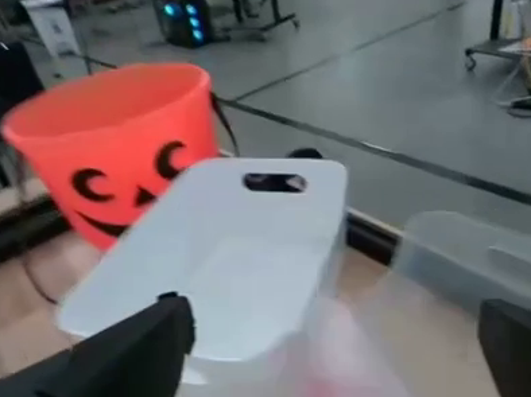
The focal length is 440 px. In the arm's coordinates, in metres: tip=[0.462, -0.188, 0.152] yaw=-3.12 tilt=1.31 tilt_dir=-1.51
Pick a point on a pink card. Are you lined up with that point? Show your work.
Pink card: pixel (342, 388)
Spot straight below the gripper: below the picture
Gap right in the picture ≈ -0.007 m
Gap up in the picture ≈ 0.091 m
Picture right, in the arm's axes = (cos(yaw), sin(yaw)) = (cos(-3.12), sin(-3.12)) = (-1.000, -0.022)
Picture up, in the arm's axes = (-sin(yaw), cos(yaw)) = (0.022, -1.000)
Move = gap right * picture right + gap up * picture up = -0.007 * (-1.000, -0.022) + 0.091 * (0.022, -1.000) = (0.009, -0.091) m
New position = tip + move = (0.462, -0.188) + (0.009, -0.091) = (0.471, -0.279) m
Length of the move = sqrt(0.009^2 + (-0.091)^2) = 0.091 m
Lined up (within 0.02 m)? 0.091 >= 0.02, so no
